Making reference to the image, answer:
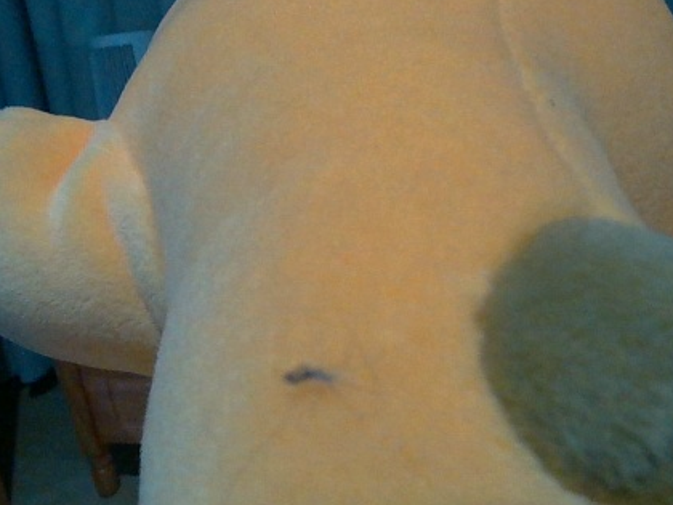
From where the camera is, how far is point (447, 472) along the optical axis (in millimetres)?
61

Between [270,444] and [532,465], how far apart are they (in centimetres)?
2.6

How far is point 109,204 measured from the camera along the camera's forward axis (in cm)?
10.0

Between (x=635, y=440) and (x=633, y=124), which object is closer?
(x=635, y=440)

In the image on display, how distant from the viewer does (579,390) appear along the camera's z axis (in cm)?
6.1

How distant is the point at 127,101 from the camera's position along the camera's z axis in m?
0.110

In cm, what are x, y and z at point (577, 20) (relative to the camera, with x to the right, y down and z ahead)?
(3.6, -3.5, 9.7)

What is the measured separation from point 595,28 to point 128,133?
7.5 centimetres

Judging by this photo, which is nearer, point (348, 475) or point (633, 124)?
point (348, 475)

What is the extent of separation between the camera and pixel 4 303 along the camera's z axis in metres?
0.104

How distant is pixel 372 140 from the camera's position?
6.8cm

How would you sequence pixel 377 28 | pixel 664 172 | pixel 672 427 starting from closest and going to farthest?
pixel 672 427 → pixel 377 28 → pixel 664 172

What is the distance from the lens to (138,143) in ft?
0.333

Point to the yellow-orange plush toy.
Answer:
(402, 188)

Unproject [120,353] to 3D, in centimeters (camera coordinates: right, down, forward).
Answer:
(-3.7, 1.7, 10.6)

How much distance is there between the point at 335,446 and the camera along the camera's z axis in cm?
6.4

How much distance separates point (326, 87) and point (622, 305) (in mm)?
40

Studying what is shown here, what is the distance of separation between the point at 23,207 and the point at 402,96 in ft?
0.224
